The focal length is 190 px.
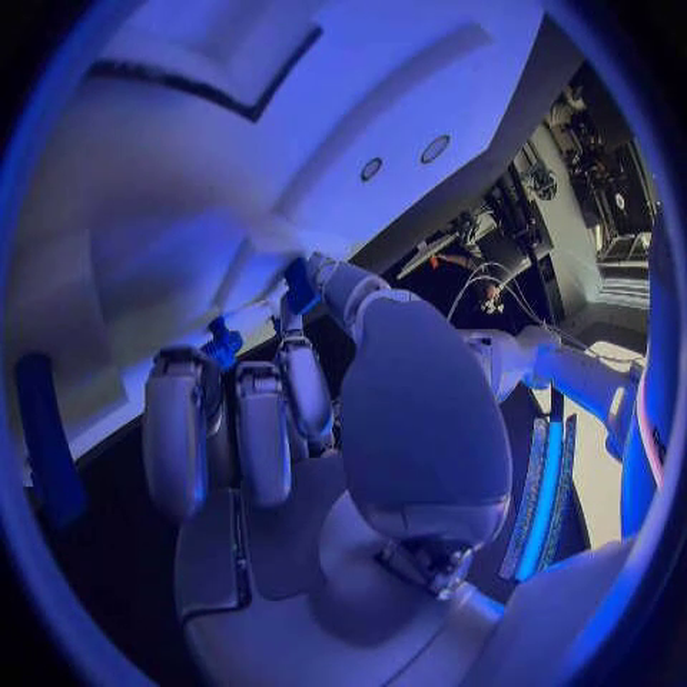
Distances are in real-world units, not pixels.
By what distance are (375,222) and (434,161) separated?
0.07 metres

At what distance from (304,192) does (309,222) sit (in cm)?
2.2

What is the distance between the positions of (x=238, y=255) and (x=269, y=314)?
0.420 feet

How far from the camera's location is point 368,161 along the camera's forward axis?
71 millimetres

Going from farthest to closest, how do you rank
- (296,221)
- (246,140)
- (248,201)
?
(296,221), (248,201), (246,140)

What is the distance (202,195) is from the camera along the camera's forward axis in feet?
0.15

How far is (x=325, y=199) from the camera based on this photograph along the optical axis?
0.269 ft

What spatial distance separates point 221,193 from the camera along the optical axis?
0.167 feet

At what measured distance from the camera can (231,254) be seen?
8.0cm

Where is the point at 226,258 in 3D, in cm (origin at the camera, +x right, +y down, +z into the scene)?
(-5.3, -3.3, 8.0)

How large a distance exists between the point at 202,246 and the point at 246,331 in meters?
0.15

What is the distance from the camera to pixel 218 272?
3.28 inches

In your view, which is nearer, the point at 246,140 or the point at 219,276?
the point at 246,140

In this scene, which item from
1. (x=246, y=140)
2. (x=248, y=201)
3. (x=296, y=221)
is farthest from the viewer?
(x=296, y=221)

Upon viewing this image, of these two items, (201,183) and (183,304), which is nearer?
(201,183)

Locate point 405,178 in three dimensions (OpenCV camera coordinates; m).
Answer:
(0.045, -0.088, 0.105)

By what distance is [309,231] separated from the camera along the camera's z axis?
102 mm

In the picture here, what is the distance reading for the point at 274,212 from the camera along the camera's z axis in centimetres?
7.6

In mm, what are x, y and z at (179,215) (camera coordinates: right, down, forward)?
(-52, -34, 45)

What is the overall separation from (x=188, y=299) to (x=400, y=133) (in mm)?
120

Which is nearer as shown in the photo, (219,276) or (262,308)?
(219,276)

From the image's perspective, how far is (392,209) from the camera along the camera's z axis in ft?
0.50

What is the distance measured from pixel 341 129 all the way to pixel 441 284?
2.46m
